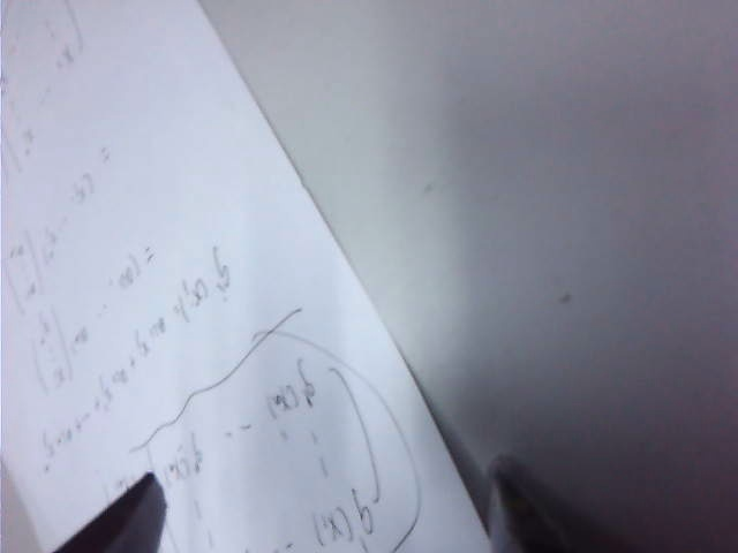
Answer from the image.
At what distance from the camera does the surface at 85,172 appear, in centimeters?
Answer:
approx. 18.6 cm
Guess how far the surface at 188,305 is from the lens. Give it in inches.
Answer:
approx. 6.1 in
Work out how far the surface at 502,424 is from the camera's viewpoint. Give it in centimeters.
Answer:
approx. 10.1 cm
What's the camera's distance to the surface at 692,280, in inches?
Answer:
approx. 3.2 in
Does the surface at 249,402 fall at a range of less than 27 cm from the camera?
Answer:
yes
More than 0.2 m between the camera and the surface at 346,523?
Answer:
no
